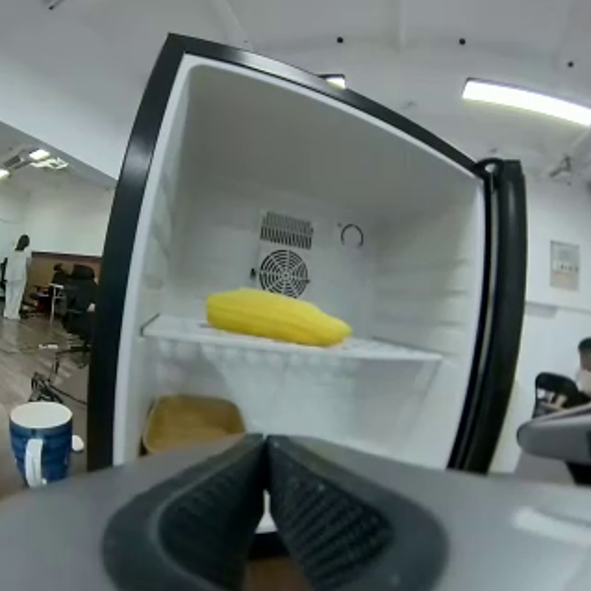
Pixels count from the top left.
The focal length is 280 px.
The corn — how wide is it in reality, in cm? about 5 cm
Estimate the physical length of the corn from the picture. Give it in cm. about 16 cm
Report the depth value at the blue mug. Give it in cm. about 24 cm
